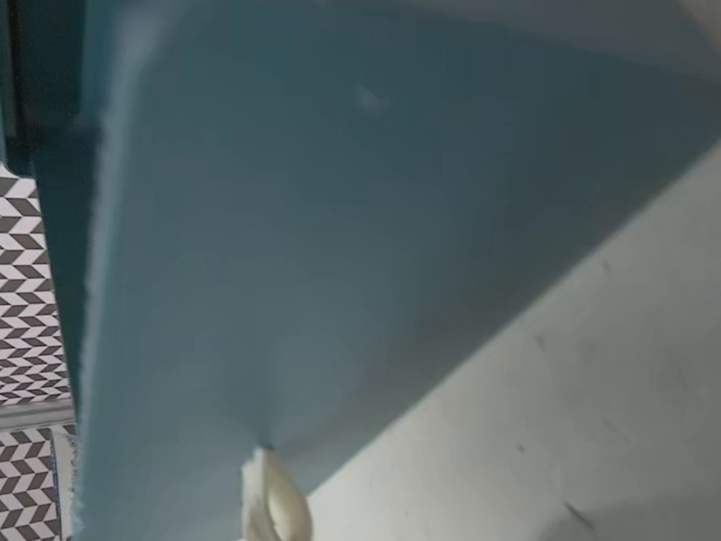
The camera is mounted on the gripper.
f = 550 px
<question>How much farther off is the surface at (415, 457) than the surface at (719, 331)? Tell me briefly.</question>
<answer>It's 0.042 m farther away.</answer>
